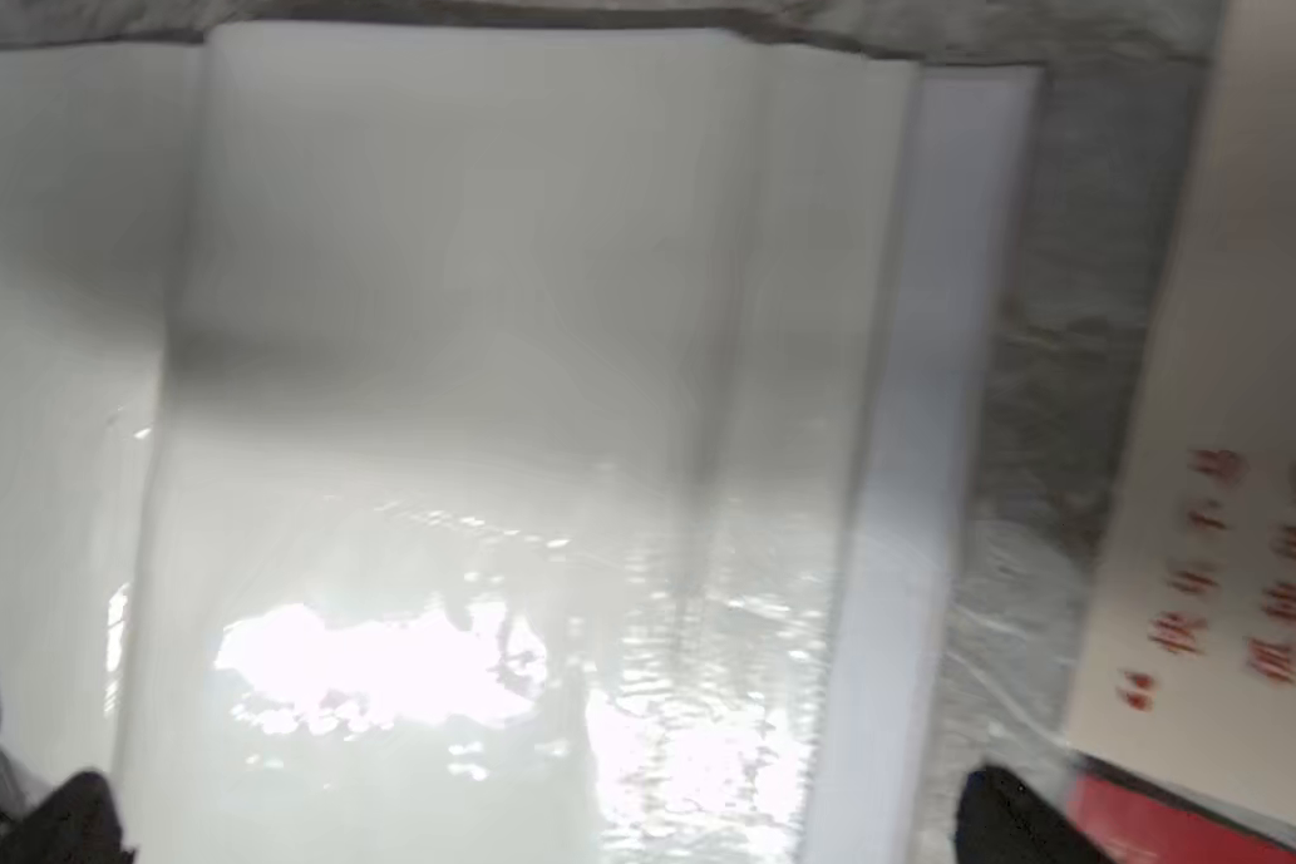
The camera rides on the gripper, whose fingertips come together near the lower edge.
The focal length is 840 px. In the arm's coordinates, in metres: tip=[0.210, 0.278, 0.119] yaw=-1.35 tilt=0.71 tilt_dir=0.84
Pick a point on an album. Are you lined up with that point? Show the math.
Album: at (486, 325)
Spot straight below the gripper: (761, 630)
Offset right in the picture ≈ -0.065 m
Offset up in the picture ≈ 0.066 m
Picture right, in the arm's axes = (cos(yaw), sin(yaw)) = (cos(-1.35), sin(-1.35)) = (0.219, -0.976)
Picture up, in the arm's axes = (-sin(yaw), cos(yaw)) = (0.976, 0.219)
Move = offset right × picture right + offset up × picture up = -0.065 × (0.219, -0.976) + 0.066 × (0.976, 0.219) = (0.050, 0.078) m
Goal = tip + move = (0.210, 0.278) + (0.050, 0.078) = (0.260, 0.356) m
Distance to move = √(0.050² + 0.078²) = 0.093 m
Lined up (within 0.02 m)? 0.093 ≥ 0.02, so no
